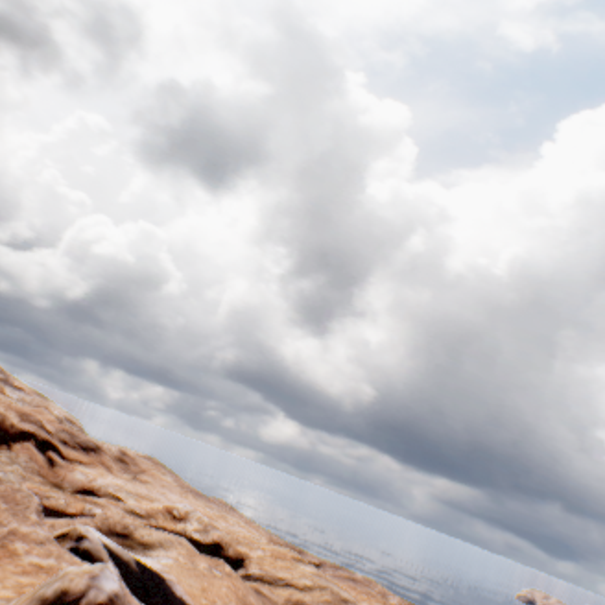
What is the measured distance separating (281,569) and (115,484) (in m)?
14.6

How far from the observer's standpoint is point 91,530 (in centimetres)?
2422

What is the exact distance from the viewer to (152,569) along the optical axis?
2471 cm

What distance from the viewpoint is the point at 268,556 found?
39.8m

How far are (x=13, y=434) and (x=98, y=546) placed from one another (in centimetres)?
2324

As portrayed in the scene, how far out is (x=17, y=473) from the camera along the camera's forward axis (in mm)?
39697

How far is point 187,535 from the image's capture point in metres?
38.0

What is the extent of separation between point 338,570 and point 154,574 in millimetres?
40154

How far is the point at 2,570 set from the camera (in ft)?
66.5

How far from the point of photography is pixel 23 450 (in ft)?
139

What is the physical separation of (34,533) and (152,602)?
16.9ft

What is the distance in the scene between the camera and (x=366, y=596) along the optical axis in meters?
57.7

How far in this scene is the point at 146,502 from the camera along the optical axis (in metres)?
44.9

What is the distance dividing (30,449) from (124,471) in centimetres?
1049

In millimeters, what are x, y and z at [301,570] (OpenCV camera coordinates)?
(-393, 15831, 39429)

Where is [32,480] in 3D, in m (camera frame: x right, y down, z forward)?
(-17.88, 11.23, 39.67)

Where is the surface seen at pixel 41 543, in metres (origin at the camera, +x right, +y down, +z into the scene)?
(-9.72, 8.56, 22.69)
